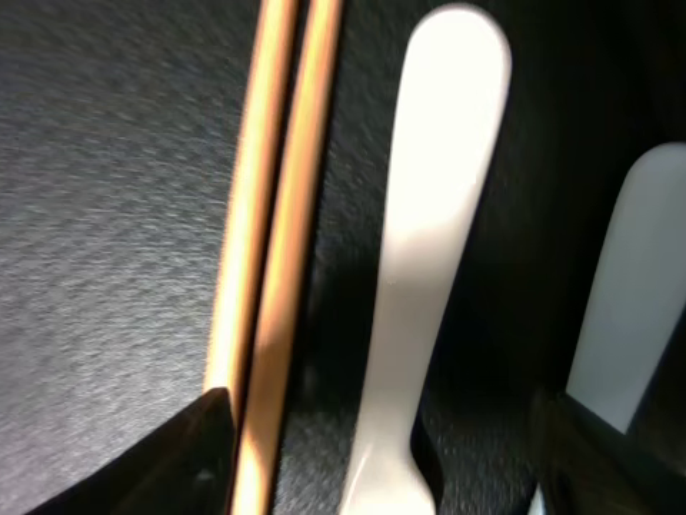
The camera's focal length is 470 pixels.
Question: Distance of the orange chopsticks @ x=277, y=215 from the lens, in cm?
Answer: 10.1cm

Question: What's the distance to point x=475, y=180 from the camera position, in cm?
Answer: 9.7cm

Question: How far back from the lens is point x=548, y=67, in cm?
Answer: 9.6cm

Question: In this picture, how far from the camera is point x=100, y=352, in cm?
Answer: 11.1cm

